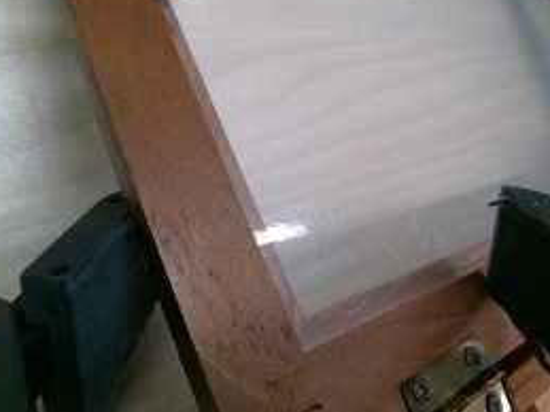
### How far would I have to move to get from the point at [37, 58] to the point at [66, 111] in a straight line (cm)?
It's about 1.5cm.

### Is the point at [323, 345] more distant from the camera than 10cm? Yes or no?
No.

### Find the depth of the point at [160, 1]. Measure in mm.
Roughly 88mm from the viewpoint.

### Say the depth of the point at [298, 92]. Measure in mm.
Looks like 150mm.

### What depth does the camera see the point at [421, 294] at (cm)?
9.1cm from the camera.

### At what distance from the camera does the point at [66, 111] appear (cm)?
Roughly 11.2cm.

